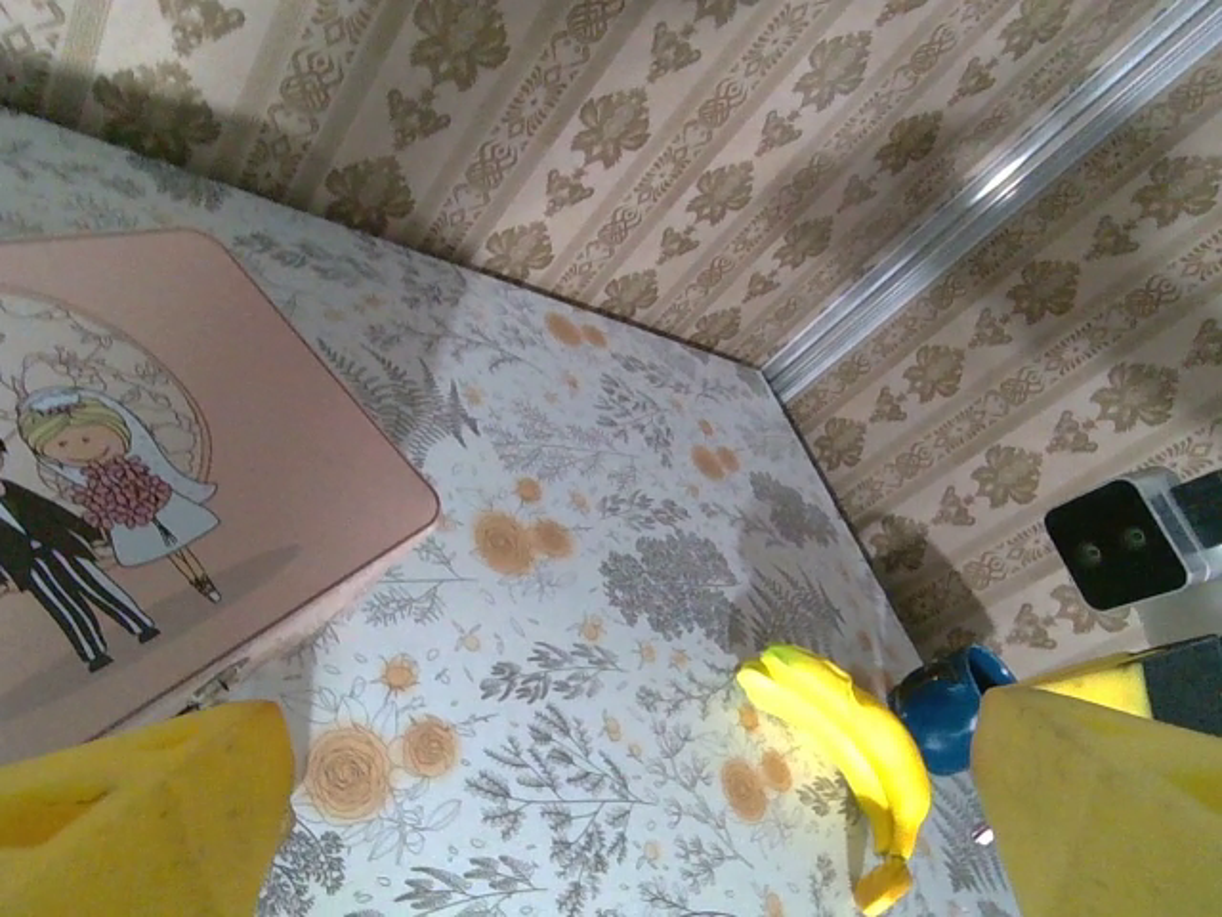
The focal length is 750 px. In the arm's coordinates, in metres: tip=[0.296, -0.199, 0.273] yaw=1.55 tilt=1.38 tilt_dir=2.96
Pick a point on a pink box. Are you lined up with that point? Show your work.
Pink box: at (210, 363)
Going straight down, the gripper lands: below the image
Gap right in the image ≈ -0.083 m
Gap up in the image ≈ 0.203 m
Image right, in the arm's axes = (cos(yaw), sin(yaw)) = (cos(1.55), sin(1.55)) = (0.021, 1.000)
Image up, in the arm's axes = (-sin(yaw), cos(yaw)) = (-1.000, 0.021)
Move = gap right × image right + gap up × image up = -0.083 × (0.021, 1.000) + 0.203 × (-1.000, 0.021) = (-0.205, -0.079) m
Goal = tip + move = (0.296, -0.199) + (-0.205, -0.079) = (0.091, -0.278) m
Distance to move = √((-0.205)² + (-0.079)²) = 0.220 m
Lined up (within 0.02 m)? 0.220 ≥ 0.02, so no
